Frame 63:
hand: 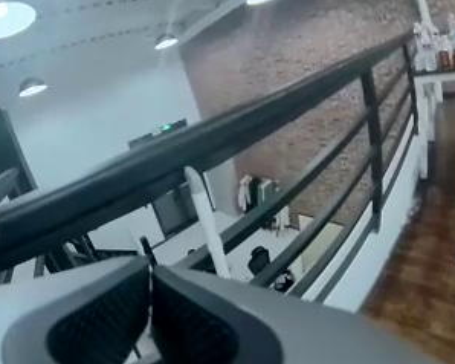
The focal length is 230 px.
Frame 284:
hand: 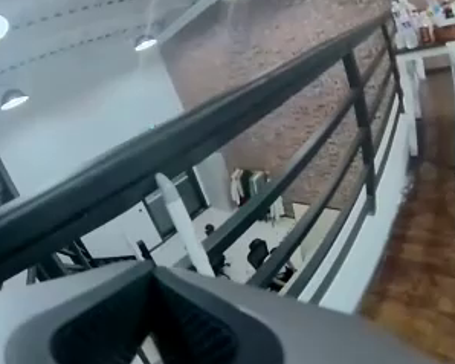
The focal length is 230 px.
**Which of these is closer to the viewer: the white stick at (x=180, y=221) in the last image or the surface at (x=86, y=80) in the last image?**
Closer: the white stick at (x=180, y=221) in the last image

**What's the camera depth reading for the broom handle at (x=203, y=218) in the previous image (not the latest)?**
Estimated at 34 cm.

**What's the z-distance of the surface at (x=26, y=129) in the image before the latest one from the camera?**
The camera is 365 cm from the surface at (x=26, y=129) in the image before the latest one.

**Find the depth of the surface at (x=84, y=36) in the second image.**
Estimated at 378 cm.

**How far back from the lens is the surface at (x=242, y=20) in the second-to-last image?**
About 439 cm from the camera.

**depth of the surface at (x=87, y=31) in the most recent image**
It's about 366 cm away.

